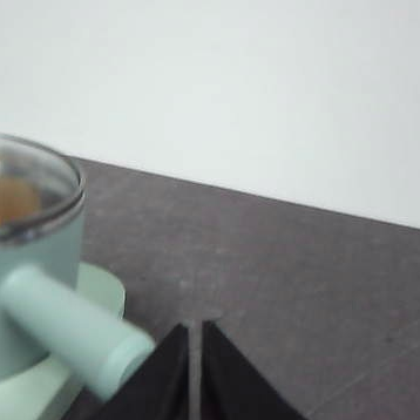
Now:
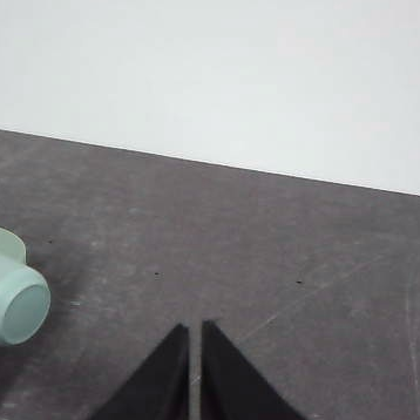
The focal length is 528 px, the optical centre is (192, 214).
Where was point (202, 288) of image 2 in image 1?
[288, 338]
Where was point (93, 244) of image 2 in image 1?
[182, 284]
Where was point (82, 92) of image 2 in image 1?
[176, 129]
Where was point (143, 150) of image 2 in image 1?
[230, 187]
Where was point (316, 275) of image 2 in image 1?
[406, 332]
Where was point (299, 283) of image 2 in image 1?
[389, 340]
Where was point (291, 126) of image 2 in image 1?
[383, 170]
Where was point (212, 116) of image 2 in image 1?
[302, 157]
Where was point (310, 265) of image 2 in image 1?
[400, 321]
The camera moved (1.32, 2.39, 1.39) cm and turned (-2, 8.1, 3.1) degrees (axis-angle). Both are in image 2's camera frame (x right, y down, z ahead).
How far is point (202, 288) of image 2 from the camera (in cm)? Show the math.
In image 1: (288, 338)
Lens distortion: small
With the camera's turn undone = (288, 338) rotated by (2, -8.1, -3.1) degrees = (218, 314)
Shift in y = 314 - 288 = 26 px
Pixels from centre = 314 - 214 = 100 px
Depth = (focal length * move down - pixels from centre * move ahead) / shift = (528 * 2.39 - 100 * 1.39) / 26 = (1261.92 - 139) / 26 = 1122.92 / 26 = 43.2 cm
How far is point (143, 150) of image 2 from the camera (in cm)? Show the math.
In image 1: (230, 187)
Lens distortion: small
With the camera's turn undone = (230, 187) rotated by (2, -8.1, -3.1) degrees = (153, 168)
Shift in y = 168 - 150 = 18 px
Pixels from centre = 168 - 214 = -46 px
Depth = (focal length * move down - pixels from centre * move ahead) / shift = (528 * 2.39 - (-46) * 1.39) / 18 = (1261.92 - (-63.94)) / 18 = 1325.86 / 18 = 73.7 cm
